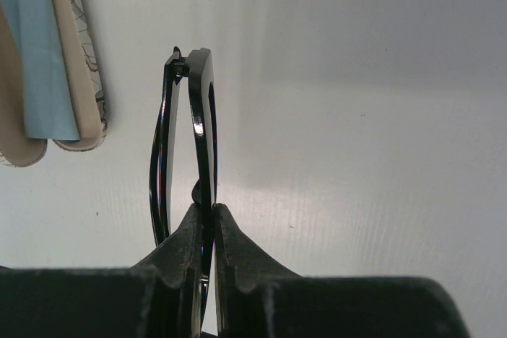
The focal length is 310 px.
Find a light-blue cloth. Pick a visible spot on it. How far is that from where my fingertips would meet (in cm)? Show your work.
Where the fingertips would meet: at (209, 209), depth ≈ 14.9 cm
Light-blue cloth: at (30, 14), depth ≈ 22.3 cm
Forward = object depth - fingertip depth = 22.3 - 14.9 = 7.4 cm
Right of the fingertips ≈ -13.1 cm
Down from the fingertips ≈ -13.3 cm
Straight-line distance = √(forward² + right² + down²) = √(7.4² + (-13.1)² + (-13.3)²) = 20.1 cm
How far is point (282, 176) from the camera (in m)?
0.228
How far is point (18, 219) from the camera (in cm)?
35.3
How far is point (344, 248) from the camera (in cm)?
23.0
